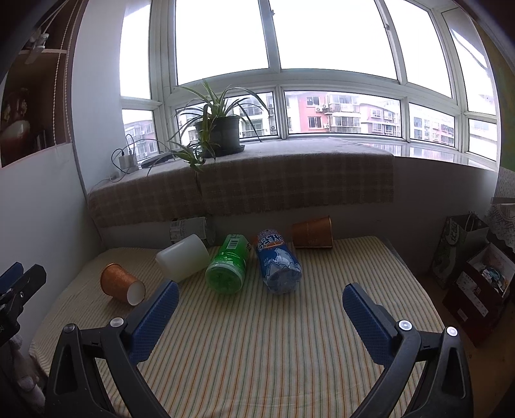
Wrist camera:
| grip width for the green bottle (millimetres) | 59 |
| the white cup at <186, 257> to the green bottle at <226, 270> dist (millimetres) | 95 |
